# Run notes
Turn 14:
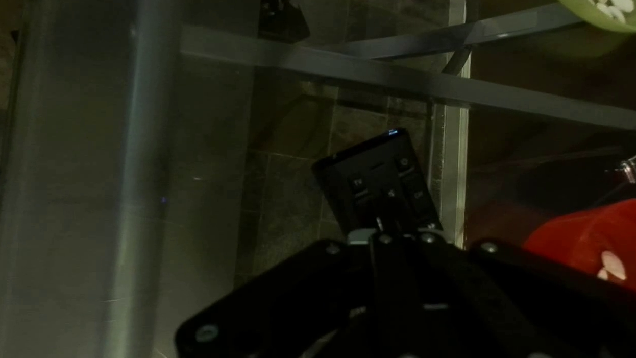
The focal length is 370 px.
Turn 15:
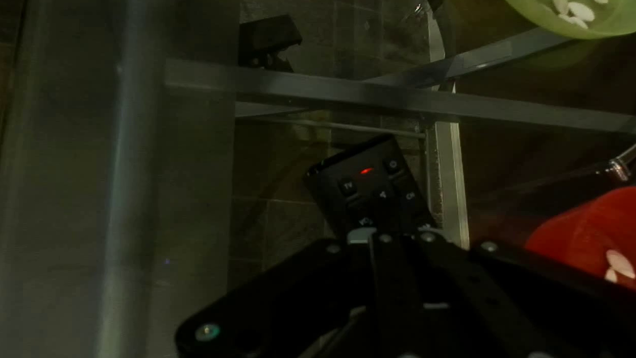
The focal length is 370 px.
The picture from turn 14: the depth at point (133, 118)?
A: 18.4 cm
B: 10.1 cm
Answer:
A
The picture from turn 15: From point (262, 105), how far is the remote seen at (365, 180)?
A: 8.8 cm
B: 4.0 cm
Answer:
A
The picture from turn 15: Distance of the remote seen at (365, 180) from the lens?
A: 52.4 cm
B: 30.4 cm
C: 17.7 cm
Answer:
C
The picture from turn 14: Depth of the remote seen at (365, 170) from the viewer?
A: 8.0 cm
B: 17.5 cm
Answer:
B
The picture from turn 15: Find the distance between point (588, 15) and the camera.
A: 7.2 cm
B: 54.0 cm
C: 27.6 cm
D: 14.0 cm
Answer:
C
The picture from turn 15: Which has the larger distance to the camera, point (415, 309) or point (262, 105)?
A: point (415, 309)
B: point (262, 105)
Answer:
B
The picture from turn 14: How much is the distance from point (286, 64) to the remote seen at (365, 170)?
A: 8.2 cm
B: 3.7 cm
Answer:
A
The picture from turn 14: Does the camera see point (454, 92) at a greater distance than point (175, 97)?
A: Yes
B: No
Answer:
A
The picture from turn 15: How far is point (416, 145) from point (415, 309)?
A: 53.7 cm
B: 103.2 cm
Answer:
B
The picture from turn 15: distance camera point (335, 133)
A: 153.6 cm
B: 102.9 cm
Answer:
B
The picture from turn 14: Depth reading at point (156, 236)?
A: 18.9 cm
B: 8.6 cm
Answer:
A
